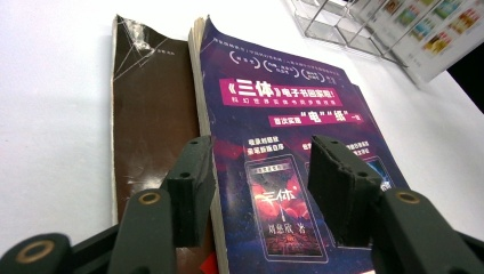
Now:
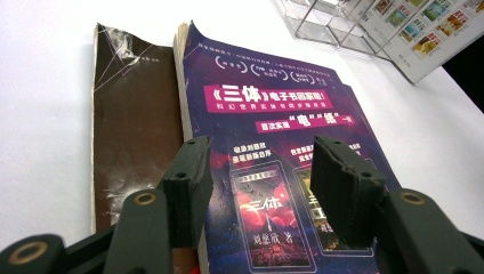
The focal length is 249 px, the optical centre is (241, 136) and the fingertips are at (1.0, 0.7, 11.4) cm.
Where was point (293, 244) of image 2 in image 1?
[306, 235]
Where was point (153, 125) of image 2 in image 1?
[169, 115]
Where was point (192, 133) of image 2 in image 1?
[209, 124]
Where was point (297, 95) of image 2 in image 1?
[308, 92]
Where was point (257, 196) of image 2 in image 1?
[271, 188]
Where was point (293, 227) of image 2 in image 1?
[306, 219]
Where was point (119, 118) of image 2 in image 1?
[137, 107]
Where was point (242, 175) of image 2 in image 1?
[257, 166]
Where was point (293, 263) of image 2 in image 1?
[306, 252]
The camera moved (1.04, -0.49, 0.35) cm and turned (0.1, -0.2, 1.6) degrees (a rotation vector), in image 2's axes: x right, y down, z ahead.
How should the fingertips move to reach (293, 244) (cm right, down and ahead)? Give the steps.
In image 1: (306, 235)
Lens distortion: small
Corrected for the turn = (306, 235) rotated by (-0.1, 0.2, -1.6) degrees = (310, 234)
Disparity in x = 310 − 293 = 17 px
Pixels from centre = 310 − 241 = 69 px
Depth = (focal length × move right − pixels from centre × move ahead) / disparity = (249 × 1.04 − 69 × 0.35) / 17 = (258.96 − 24.15) / 17 = 234.81 / 17 = 13.8 cm
Right of the camera = (x − centre x) × depth / focal length = (293 − 241) × 13.8 / 249 = 2.9 cm
Down from the camera = (y − centre y) × depth / focal length = (244 − 136) × 13.8 / 249 = 6.0 cm
From the fingertips = (right, down, depth) − fingertips = (2.9, 6.0, 13.8) − (1.0, 0.7, 11.4) = (1.9, 5.3, 2.4) cm
If I closed now, would that point be between the fingertips? no
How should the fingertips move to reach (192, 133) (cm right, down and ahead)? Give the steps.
In image 1: (209, 124)
Lens distortion: small
Corrected for the turn = (209, 124) rotated by (-0.1, 0.2, -1.6) degrees = (210, 125)
Disparity in x = 210 − 192 = 18 px
Pixels from centre = 210 − 241 = -31 px
Depth = (focal length × move right − pixels from centre × move ahead) / disparity = (249 × 1.04 − (-31) × 0.35) / 18 = (258.96 − (-10.85)) / 18 = 269.81 / 18 = 15.0 cm
Right of the camera = (x − centre x) × depth / focal length = (192 − 241) × 15.0 / 249 = -3.0 cm
Down from the camera = (y − centre y) × depth / focal length = (133 − 136) × 15.0 / 249 = -0.2 cm
From the fingertips = (right, down, depth) − fingertips = (-3.0, -0.2, 15.0) − (1.0, 0.7, 11.4) = (-4.0, -0.9, 3.6) cm
If I closed now, would that point be between the fingertips? no
